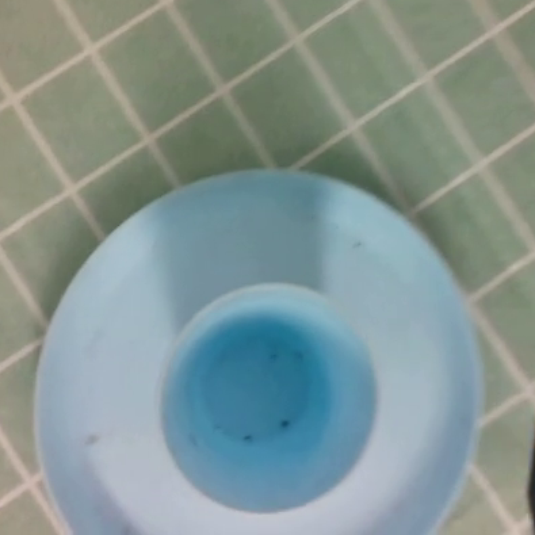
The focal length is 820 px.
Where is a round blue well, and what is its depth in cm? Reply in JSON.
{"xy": [266, 398], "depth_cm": 37.4}
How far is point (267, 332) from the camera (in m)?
0.378
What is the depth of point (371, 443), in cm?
37.6
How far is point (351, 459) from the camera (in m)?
0.373
